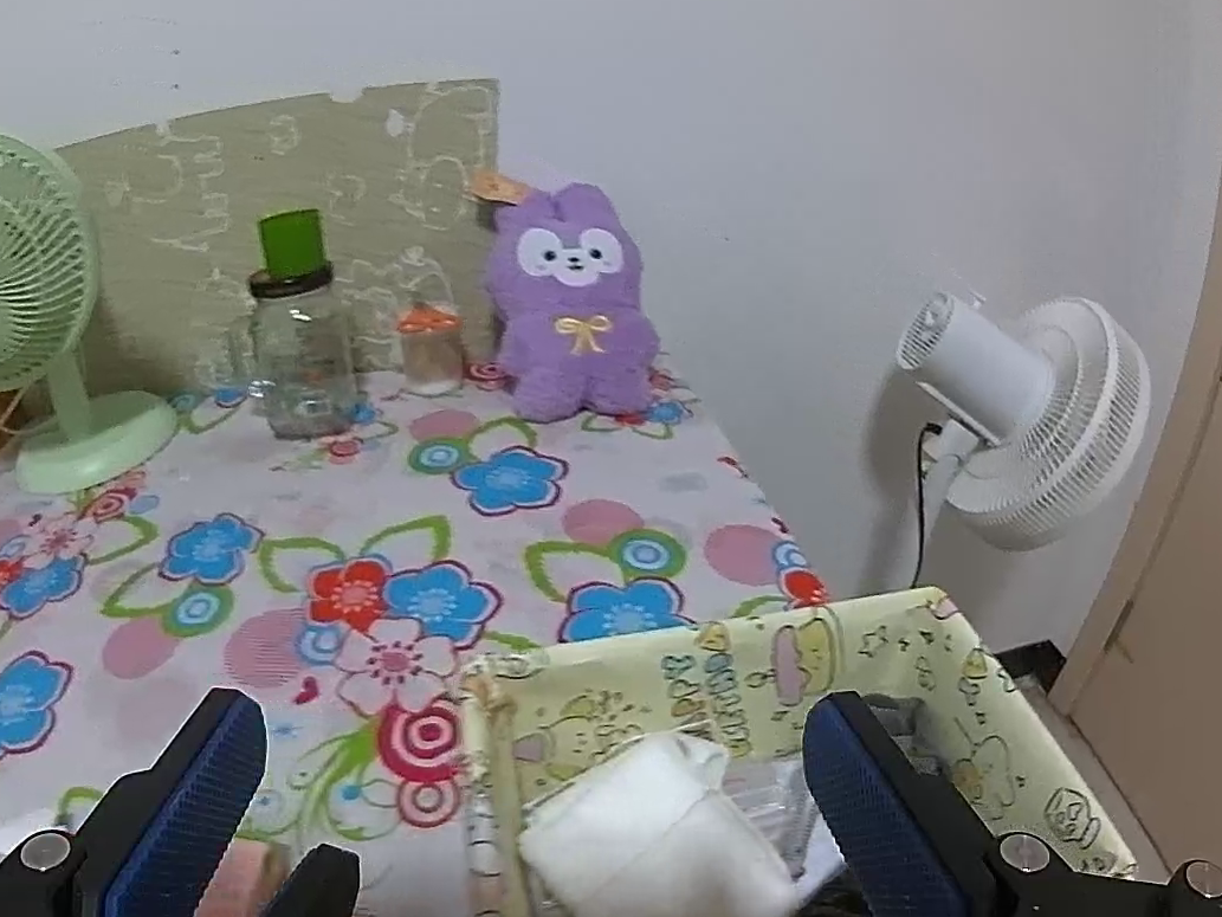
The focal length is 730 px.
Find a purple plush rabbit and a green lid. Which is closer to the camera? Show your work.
Purple plush rabbit: at (568, 268), depth ~ 60.0 cm
Green lid: at (291, 236), depth ~ 52.7 cm
Comparison: 52.7 < 60.0
Closer to the camera: green lid
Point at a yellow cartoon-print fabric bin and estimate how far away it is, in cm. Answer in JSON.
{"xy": [541, 716], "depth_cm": 26.0}
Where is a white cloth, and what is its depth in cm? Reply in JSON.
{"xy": [653, 860], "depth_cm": 22.3}
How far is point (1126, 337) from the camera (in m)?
0.549
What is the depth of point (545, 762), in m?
0.273
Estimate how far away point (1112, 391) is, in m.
0.521
